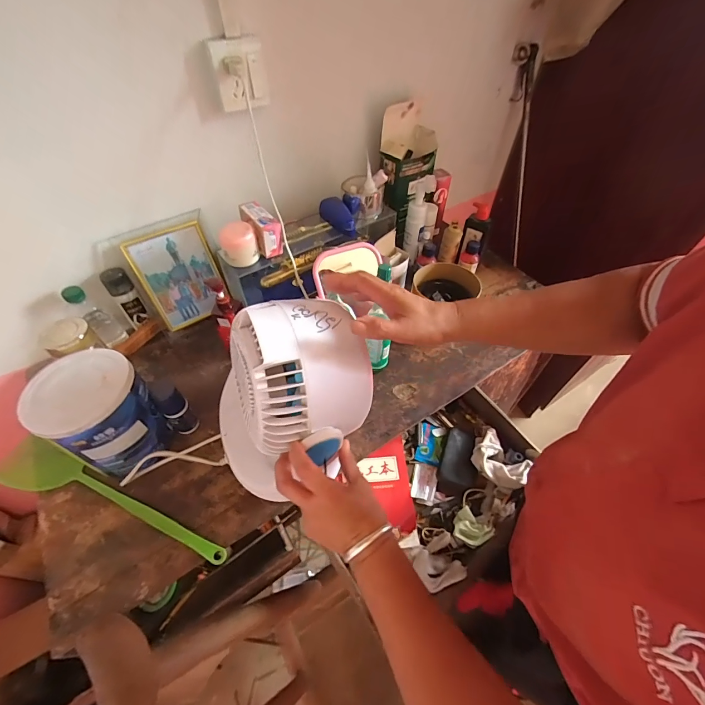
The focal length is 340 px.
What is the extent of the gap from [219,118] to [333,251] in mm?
288

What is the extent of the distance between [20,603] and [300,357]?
1.206m

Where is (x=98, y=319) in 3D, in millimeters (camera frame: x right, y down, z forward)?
(-502, -66, 675)

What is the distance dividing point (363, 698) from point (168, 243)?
98.7cm

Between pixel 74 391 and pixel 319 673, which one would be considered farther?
pixel 319 673

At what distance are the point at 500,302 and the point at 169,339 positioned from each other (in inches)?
25.72

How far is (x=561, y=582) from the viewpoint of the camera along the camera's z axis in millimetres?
266

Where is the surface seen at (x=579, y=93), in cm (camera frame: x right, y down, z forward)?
(56.7, -64.8, 85.2)

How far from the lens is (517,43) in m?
0.788

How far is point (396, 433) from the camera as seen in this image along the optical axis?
614 mm

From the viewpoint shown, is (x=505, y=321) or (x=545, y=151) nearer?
(x=505, y=321)

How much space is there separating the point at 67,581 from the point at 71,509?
0.328 ft

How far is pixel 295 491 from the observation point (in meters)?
0.364

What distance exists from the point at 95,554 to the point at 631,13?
1.371 m

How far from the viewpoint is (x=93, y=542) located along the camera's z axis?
0.497 m

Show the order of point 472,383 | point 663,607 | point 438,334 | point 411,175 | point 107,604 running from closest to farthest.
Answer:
point 663,607
point 438,334
point 107,604
point 472,383
point 411,175

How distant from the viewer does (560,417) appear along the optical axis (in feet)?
4.660

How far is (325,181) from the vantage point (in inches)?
31.67

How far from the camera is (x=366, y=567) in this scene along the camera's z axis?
13.71 inches

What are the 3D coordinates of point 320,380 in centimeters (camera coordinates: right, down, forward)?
(-3.5, 3.1, 37.6)

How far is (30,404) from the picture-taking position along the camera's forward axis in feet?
1.468

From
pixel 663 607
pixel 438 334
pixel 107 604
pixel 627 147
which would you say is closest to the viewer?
pixel 663 607

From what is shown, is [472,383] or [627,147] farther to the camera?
[627,147]
